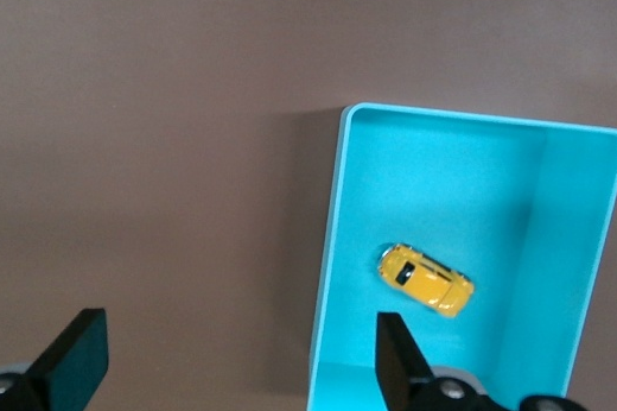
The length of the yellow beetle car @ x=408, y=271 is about 4in.
